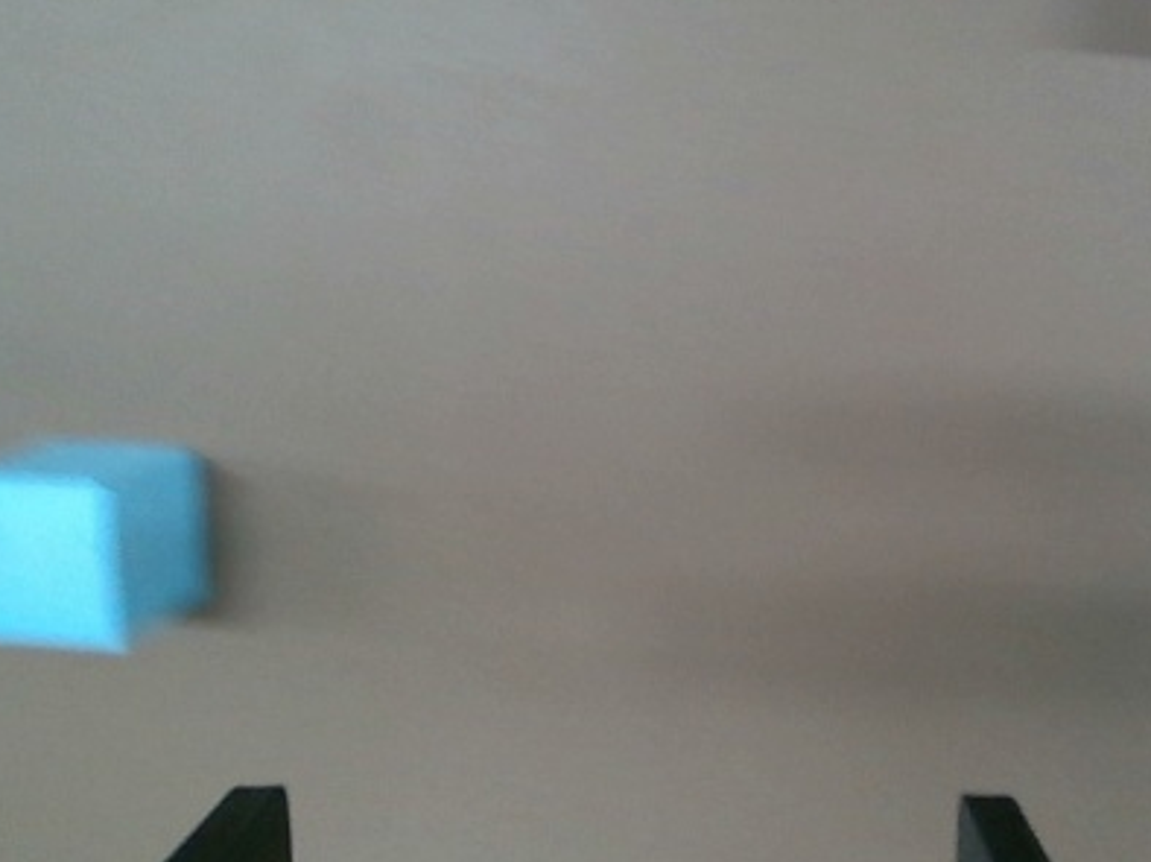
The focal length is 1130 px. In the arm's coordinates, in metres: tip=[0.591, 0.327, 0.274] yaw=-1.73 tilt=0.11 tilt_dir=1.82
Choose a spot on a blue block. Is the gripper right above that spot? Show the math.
Blue block: pixel (74, 533)
Going straight down, the gripper lands at: (742, 446)
Error right in the picture ≈ -0.234 m
Error up in the picture ≈ -0.020 m
Picture right, in the arm's axes = (cos(yaw), sin(yaw)) = (cos(-1.73), sin(-1.73)) = (-0.159, -0.987)
Picture up, in the arm's axes = (-sin(yaw), cos(yaw)) = (0.987, -0.159)
Move = error right · picture right + error up · picture up = -0.234 · (-0.159, -0.987) + (-0.020) · (0.987, -0.159) = (0.017, 0.234) m
Goal = tip + move = (0.591, 0.327) + (0.017, 0.234) = (0.608, 0.561) m
Distance to move = √(0.017² + 0.234²) = 0.235 m
Lined up (within 0.02 m)? 0.235 ≥ 0.02, so no
